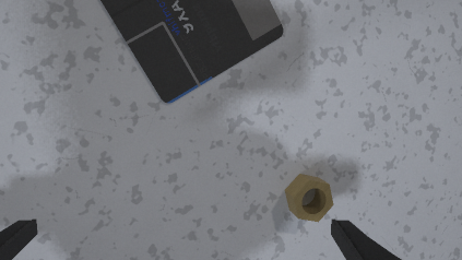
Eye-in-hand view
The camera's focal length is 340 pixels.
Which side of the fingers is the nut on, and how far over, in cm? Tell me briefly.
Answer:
Close to 5.0 centimetres to the right.
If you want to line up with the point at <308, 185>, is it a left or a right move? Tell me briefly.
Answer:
Right, as far as I can tell.
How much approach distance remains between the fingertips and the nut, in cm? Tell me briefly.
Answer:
Around 4.8 centimetres forward.
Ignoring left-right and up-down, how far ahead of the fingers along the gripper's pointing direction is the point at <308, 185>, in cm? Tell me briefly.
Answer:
Around 4.1 centimetres forward.
